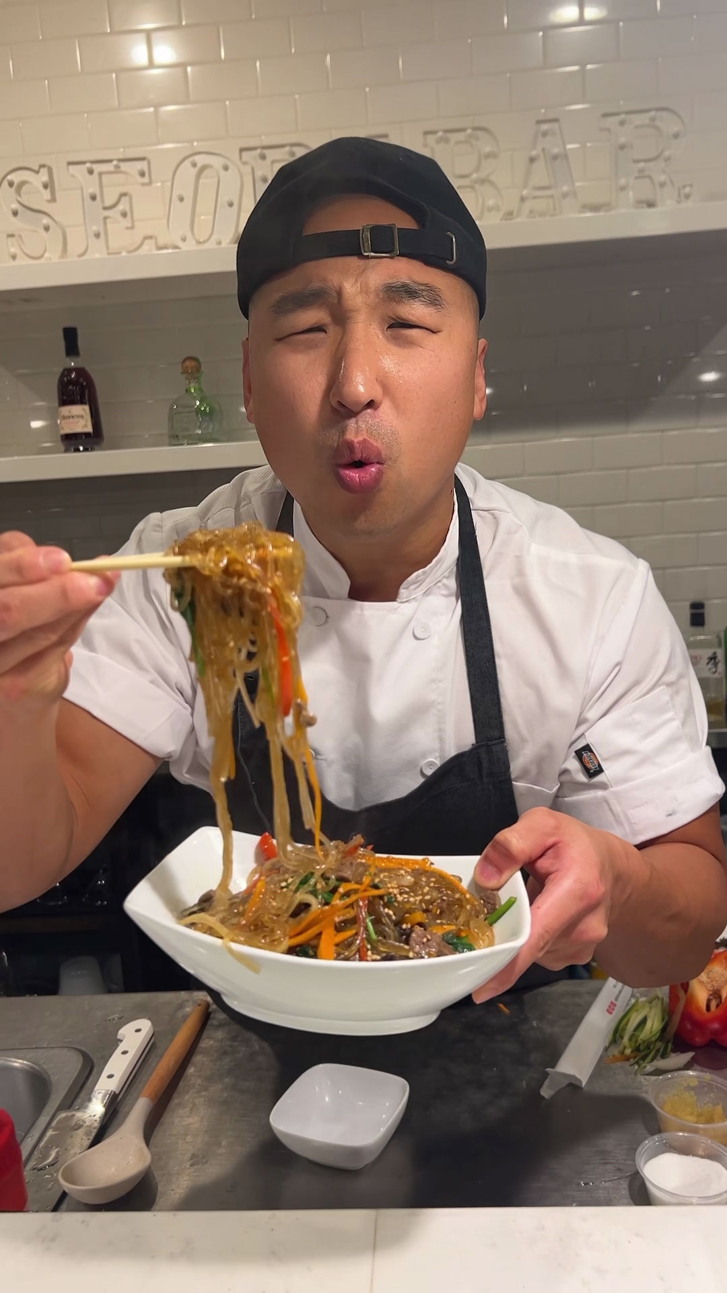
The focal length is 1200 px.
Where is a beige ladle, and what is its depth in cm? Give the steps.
Position in the image: (128, 1141)
Endpoints: (82, 1203), (209, 1003)
Size in the image = √((209 - 82)² + (1203 - 1003)²) = 237 px
True size ≈ 17.0 cm
Distance = focal length · true size / size in the image = 1200 · 17.0 / 237 = 86.1 cm
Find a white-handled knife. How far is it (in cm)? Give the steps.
Position in the image: (84, 1117)
Endpoints: (29, 1208), (149, 1019)
Size in the image = √((149 - 29)² + (1208 - 1019)²) = 224 px
True size ≈ 17.5 cm
Distance = focal length · true size / size in the image = 1200 · 17.5 / 224 = 93.8 cm
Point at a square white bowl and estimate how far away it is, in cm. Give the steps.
Position in the image: (314, 978)
Endpoints: (124, 908), (485, 982)
Size in the image = √((485 - 124)² + (982 - 908)²) = 369 px
True size ≈ 21.1 cm
Distance = focal length · true size / size in the image = 1200 · 21.1 / 369 = 68.6 cm
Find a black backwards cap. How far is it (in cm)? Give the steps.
Position in the image: (369, 242)
Endpoints: (248, 221), (467, 213)
Size in the image = √((467 - 248)² + (221 - 213)²) = 219 px
True size ≈ 17.2 cm
Distance = focal length · true size / size in the image = 1200 · 17.2 / 219 = 94.2 cm
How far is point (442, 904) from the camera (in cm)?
82.0
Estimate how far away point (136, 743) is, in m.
1.001
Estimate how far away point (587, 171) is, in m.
1.863
